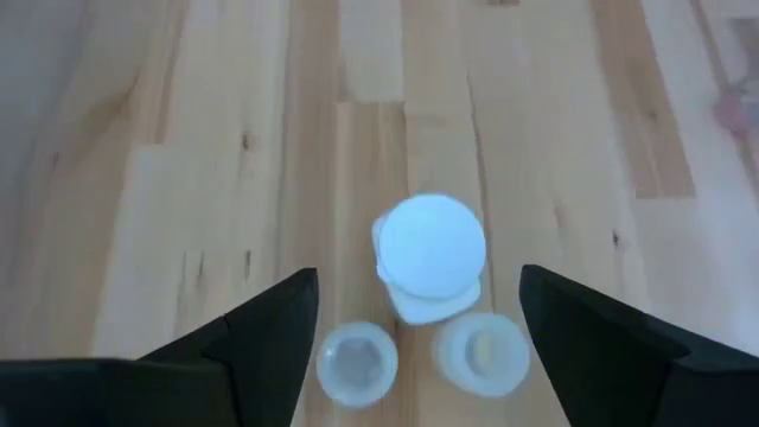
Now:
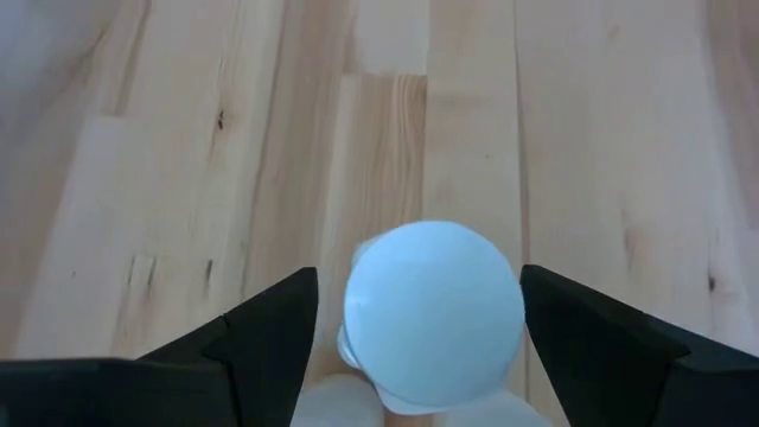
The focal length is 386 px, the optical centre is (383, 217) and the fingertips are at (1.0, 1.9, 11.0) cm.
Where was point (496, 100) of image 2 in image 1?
[457, 117]
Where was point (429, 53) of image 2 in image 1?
[405, 83]
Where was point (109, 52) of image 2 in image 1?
[145, 92]
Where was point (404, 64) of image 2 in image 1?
[386, 92]
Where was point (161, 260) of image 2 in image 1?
[208, 253]
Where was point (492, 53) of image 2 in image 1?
[451, 83]
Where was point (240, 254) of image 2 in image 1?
[272, 245]
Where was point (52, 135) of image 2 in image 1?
[104, 162]
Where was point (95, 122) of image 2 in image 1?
[140, 150]
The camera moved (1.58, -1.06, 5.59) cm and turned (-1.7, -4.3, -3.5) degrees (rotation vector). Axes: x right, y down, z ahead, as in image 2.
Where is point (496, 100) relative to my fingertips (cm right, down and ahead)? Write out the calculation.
Same point in image 1: (457, 117)
Lens distortion: small
With the camera's turn undone = (457, 117) rotated by (1.7, 4.3, 3.5) degrees = (495, 108)
Shift in y = 108 - 100 = 8 px, too small to triangulate
Depth by eye ~ 18.6 cm
Right of the camera = (x - centre x) * depth / focal length = (496 - 383) * 18.6 / 386 = 5.4 cm
Down from the camera = (y - centre y) * depth / focal length = (100 - 217) * 18.6 / 386 = -5.6 cm
Offset = (right, down, depth) - fingertips = (5.4, -5.6, 18.6) - (1.0, 1.9, 11.0) = (4.4, -7.5, 7.6) cm
Would the fingertips close on that exact spot? no
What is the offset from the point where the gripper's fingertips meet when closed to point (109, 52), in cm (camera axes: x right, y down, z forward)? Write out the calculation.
Same point in image 1: (145, 92)
Lens distortion: small
With the camera's turn undone = (145, 92) rotated by (1.7, 4.3, 3.5) degrees = (189, 72)
Shift in x = 189 - 109 = 80 px
Pixels from centre = 189 - 383 = -194 px
Depth = (focal length * move right - pixels from centre * move ahead) / shift = (386 * 1.58 - (-194) * 5.59) / 80 = (609.88 - (-1084.46)) / 80 = 1694.34 / 80 = 21.2 cm
Right of the camera ~ -15.3 cm
Down from the camera ~ -9.2 cm
Offset = (right, down, depth) - fingertips = (-15.3, -9.2, 21.2) - (1.0, 1.9, 11.0) = (-16.3, -11.1, 10.2) cm
Would the fingertips close on that exact spot? no
